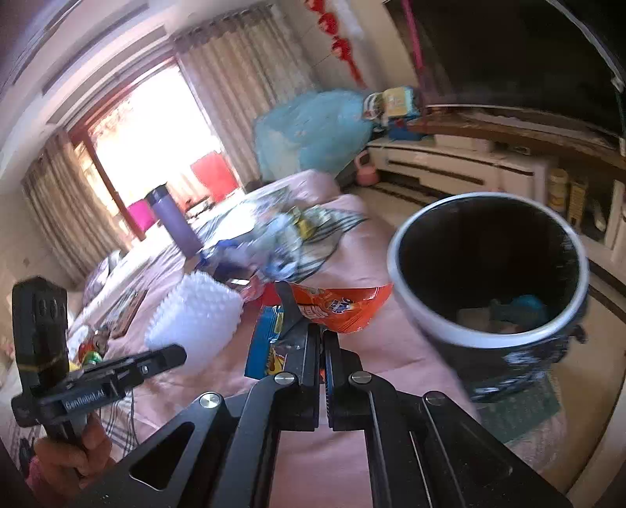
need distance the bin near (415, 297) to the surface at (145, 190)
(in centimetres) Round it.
397 centimetres.
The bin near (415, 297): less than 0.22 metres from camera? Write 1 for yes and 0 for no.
1
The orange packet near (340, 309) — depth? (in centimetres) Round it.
13 centimetres.
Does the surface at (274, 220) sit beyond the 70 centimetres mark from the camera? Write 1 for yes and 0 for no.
0
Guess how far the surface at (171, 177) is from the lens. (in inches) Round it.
117 inches.
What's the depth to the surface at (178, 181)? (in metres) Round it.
3.05 metres.
